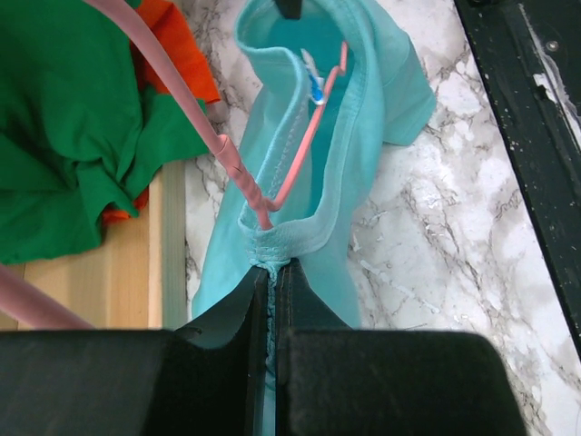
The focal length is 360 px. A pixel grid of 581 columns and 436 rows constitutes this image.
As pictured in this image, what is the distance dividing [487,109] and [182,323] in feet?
1.352

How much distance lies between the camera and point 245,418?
6.8cm

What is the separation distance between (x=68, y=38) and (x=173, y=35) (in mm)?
143

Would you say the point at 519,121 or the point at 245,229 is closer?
the point at 245,229

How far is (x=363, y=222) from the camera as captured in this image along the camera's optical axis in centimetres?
38.8

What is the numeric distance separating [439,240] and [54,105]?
435mm

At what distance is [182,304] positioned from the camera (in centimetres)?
39.5

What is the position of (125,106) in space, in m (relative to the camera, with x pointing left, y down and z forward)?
(0.178, -0.123, 0.373)

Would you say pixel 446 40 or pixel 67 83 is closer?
pixel 67 83

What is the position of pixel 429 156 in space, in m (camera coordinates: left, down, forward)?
(-0.151, -0.073, 0.393)

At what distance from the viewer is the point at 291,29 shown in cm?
21.1

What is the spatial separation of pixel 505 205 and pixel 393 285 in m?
0.142

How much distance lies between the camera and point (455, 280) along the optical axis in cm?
35.5

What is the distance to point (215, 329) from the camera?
0.251ft

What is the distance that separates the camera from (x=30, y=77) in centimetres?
35.2

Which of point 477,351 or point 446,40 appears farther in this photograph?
point 446,40

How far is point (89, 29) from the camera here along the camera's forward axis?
0.309 metres
